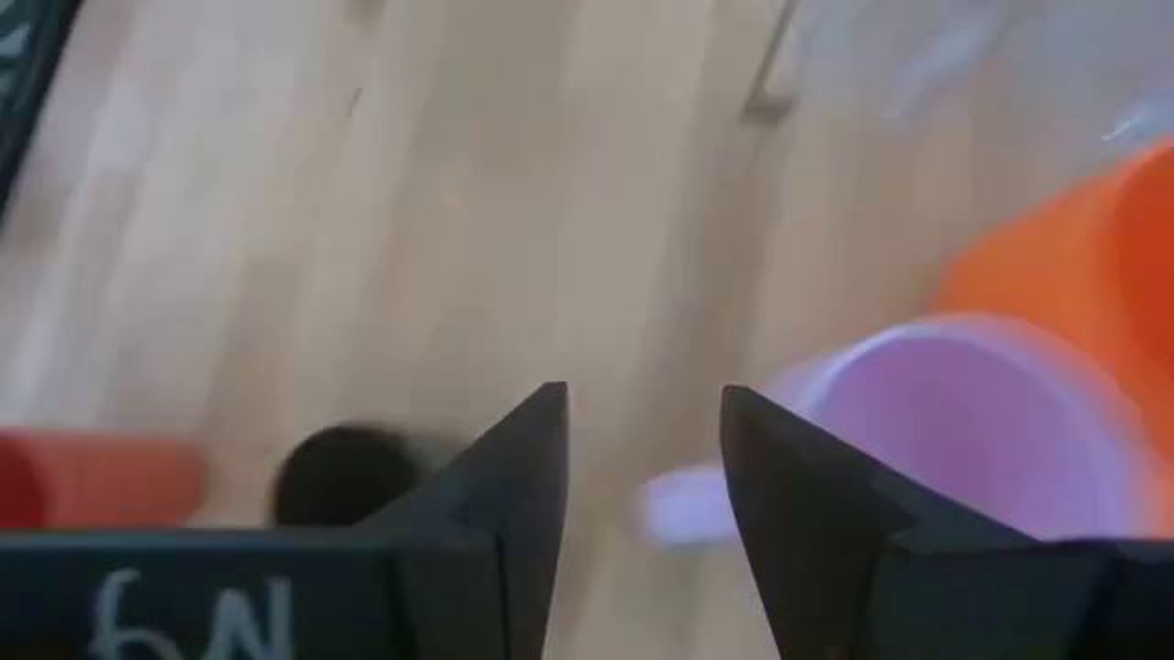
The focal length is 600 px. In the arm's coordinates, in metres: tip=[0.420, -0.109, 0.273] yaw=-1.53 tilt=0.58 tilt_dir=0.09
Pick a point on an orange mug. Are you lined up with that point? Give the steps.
Orange mug: pixel (1070, 268)
Where the gripper would land: (618, 451)
Gap right in the image ≈ 0.118 m
Gap up in the image ≈ 0.045 m
Image right, in the arm's axes = (cos(yaw), sin(yaw)) = (cos(-1.53), sin(-1.53)) = (0.041, -0.999)
Image up, in the arm's axes = (-sin(yaw), cos(yaw)) = (0.999, 0.041)
Move = gap right × image right + gap up × image up = 0.118 × (0.041, -0.999) + 0.045 × (0.999, 0.041) = (0.050, -0.116) m
New position = tip + move = (0.420, -0.109) + (0.050, -0.116) = (0.470, -0.225) m
Length of the move = √(0.050² + (-0.116)²) = 0.126 m
Lined up (within 0.02 m)? 0.126 ≥ 0.02, so no
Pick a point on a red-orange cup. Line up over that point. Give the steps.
Red-orange cup: pixel (83, 479)
Where the gripper would land: (618, 451)
Gap right in the image ≈ -0.254 m
Gap up in the image ≈ -0.016 m
Image right, in the arm's axes = (cos(yaw), sin(yaw)) = (cos(-1.53), sin(-1.53)) = (0.041, -0.999)
Image up, in the arm's axes = (-sin(yaw), cos(yaw)) = (0.999, 0.041)
Move = gap right × image right + gap up × image up = -0.254 × (0.041, -0.999) + (-0.016) × (0.999, 0.041) = (-0.026, 0.253) m
New position = tip + move = (0.420, -0.109) + (-0.026, 0.253) = (0.394, 0.144) m
Length of the move = √((-0.026)² + 0.253²) = 0.254 m
Lined up before the move (within 0.02 m)? 0.254 ≥ 0.02, so no
